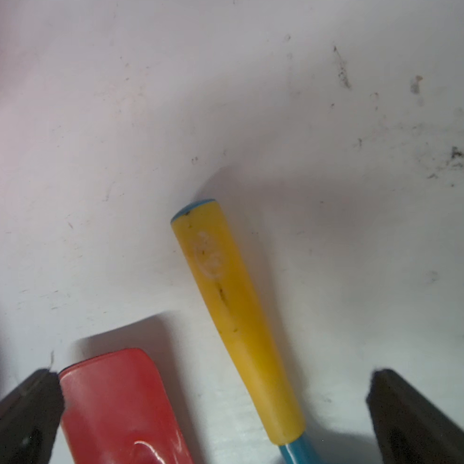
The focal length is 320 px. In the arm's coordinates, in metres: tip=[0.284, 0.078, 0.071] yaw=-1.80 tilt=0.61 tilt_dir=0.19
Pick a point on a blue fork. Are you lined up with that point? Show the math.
Blue fork: pixel (232, 316)
Going straight down, the gripper lands at: (245, 339)
Offset right in the picture ≈ -0.005 m
Offset up in the picture ≈ 0.009 m
Picture right, in the arm's axes = (cos(yaw), sin(yaw)) = (cos(-1.80), sin(-1.80)) = (-0.227, -0.974)
Picture up, in the arm's axes = (-sin(yaw), cos(yaw)) = (0.974, -0.227)
Move = offset right × picture right + offset up × picture up = -0.005 × (-0.227, -0.974) + 0.009 × (0.974, -0.227) = (0.010, 0.003) m
New position = tip + move = (0.284, 0.078) + (0.010, 0.003) = (0.294, 0.081) m
Length of the move = √(0.010² + 0.003²) = 0.010 m
Lined up (within 0.02 m)? 0.010 < 0.02, so yes
